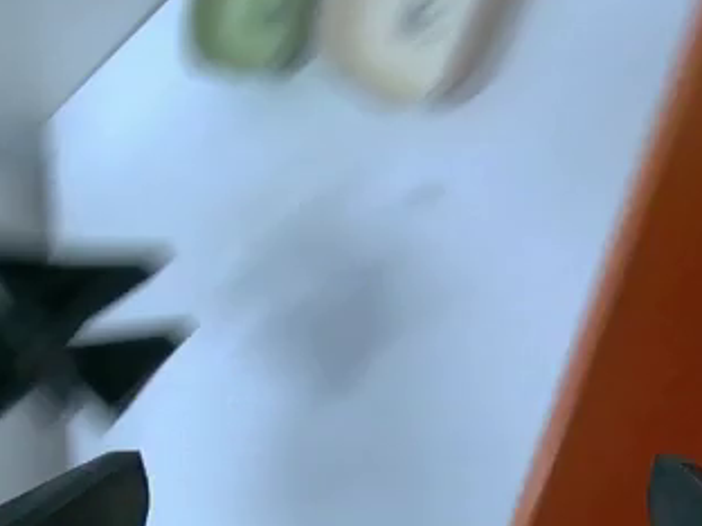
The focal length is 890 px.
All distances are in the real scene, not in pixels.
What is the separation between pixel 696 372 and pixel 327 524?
36.5 centimetres

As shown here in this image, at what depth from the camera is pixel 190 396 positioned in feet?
2.558

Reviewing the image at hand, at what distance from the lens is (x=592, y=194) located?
0.496 m

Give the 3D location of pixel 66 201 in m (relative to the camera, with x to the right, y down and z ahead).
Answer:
(-0.306, -0.064, 0.994)

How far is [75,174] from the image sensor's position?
984 mm

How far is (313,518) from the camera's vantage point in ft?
2.112

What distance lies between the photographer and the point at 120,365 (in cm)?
58.9

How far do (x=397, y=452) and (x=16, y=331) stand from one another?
248mm

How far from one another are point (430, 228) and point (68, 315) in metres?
0.230

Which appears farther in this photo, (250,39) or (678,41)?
(250,39)

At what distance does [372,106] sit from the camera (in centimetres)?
64.1

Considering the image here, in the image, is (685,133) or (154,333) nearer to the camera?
(685,133)

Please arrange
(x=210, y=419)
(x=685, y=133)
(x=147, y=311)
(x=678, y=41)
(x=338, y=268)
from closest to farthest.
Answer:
(x=685, y=133), (x=678, y=41), (x=338, y=268), (x=210, y=419), (x=147, y=311)

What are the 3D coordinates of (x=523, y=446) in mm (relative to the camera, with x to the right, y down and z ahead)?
(102, 109, 512)

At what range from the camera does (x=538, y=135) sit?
528 mm

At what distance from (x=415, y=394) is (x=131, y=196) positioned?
1.392 ft

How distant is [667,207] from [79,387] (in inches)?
15.92

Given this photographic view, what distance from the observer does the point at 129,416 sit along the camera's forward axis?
85.7cm

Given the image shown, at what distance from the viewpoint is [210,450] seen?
2.464 ft

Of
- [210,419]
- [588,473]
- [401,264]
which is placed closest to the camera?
[588,473]

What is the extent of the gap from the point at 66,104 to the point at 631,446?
2.744ft

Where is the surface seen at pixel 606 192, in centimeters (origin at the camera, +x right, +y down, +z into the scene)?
(14.2, -3.9, 48.8)

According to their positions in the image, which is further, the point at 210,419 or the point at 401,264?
the point at 210,419
